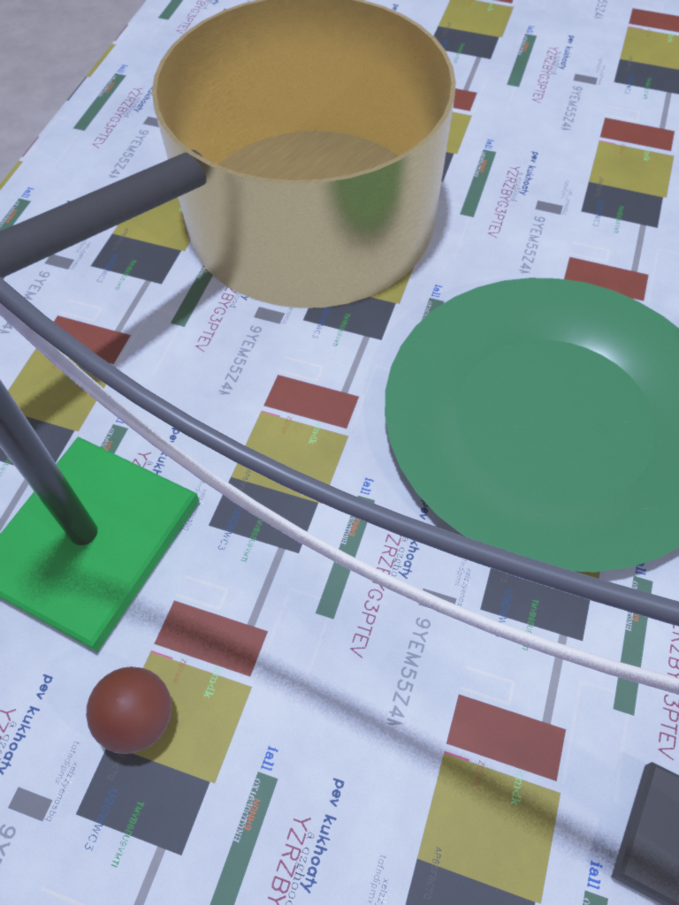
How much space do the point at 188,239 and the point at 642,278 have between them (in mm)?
342

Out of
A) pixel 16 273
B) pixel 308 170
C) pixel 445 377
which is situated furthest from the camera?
pixel 308 170

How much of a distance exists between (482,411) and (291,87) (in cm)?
31.5

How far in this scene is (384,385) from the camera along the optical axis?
0.531 metres

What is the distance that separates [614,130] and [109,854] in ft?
2.121

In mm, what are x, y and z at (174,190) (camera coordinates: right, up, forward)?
(-100, 159, 473)

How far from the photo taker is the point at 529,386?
525 mm

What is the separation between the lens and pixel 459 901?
0.378m

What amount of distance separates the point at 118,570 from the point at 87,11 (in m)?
2.449

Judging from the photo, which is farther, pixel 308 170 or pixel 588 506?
pixel 308 170

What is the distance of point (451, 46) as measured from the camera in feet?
2.375

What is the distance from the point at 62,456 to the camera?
0.490 m

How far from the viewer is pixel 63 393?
531 millimetres

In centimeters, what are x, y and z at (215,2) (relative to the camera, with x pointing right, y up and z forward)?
(-12.1, 44.0, 76.5)

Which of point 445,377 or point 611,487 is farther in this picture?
point 445,377

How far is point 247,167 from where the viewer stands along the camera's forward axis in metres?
0.638

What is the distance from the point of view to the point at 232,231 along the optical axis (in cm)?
51.7
